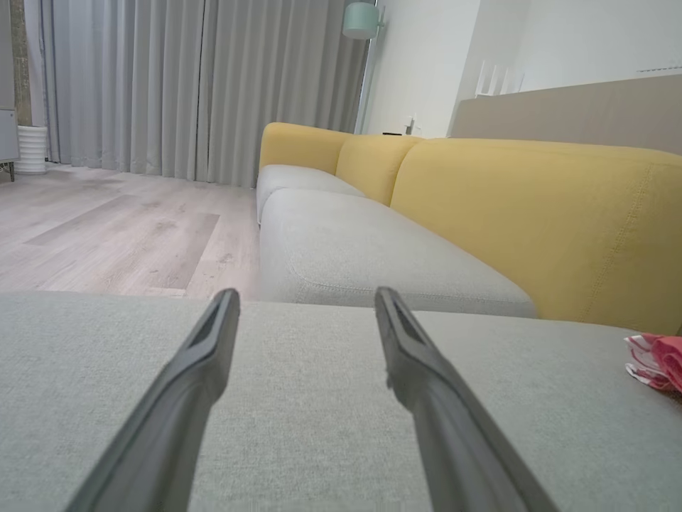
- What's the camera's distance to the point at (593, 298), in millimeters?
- 739 mm
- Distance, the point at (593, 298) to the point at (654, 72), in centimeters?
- 92.3 cm
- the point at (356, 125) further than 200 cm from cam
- yes
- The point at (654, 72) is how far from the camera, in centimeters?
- 116.3 cm
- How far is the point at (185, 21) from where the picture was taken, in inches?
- 117.9 in
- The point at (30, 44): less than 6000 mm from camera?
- yes
